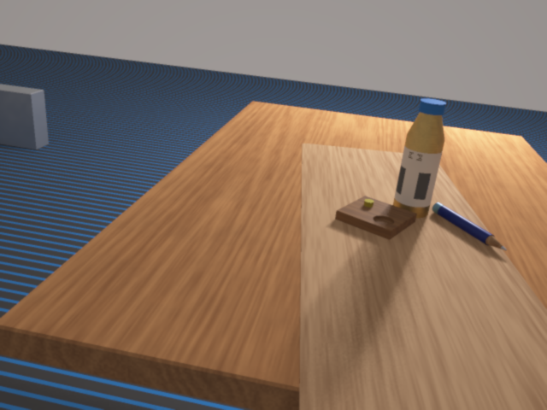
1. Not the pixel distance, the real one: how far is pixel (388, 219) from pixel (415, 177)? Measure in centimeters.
6.4
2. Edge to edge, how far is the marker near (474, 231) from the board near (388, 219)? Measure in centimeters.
4.0
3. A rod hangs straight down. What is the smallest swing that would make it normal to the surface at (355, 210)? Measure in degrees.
0
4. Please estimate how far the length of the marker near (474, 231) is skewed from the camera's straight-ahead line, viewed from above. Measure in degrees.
26
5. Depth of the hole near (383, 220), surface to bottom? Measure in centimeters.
0.4
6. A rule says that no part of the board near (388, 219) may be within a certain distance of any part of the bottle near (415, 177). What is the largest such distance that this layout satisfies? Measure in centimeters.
0.6
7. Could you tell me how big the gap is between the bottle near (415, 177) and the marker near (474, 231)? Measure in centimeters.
0.4
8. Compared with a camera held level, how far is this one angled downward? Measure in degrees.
24
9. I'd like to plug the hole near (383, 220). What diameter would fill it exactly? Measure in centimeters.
2.5
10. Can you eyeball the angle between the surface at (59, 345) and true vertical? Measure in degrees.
1
